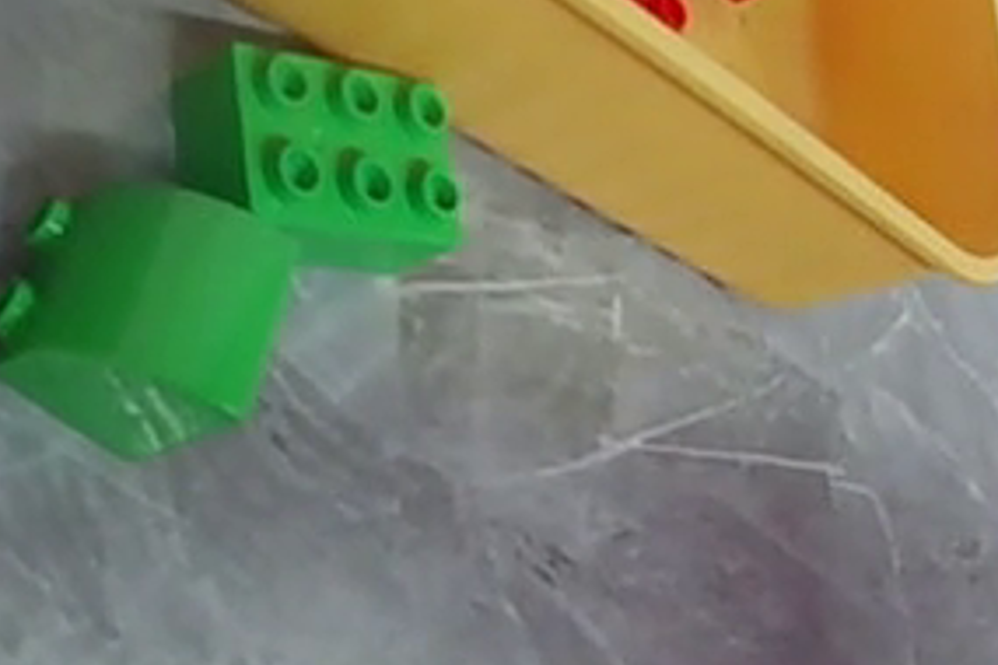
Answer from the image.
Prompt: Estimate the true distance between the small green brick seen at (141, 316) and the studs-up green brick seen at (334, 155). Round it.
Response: 2 inches

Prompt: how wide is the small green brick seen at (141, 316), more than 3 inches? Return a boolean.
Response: false

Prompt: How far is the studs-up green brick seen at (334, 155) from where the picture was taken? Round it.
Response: 10 inches

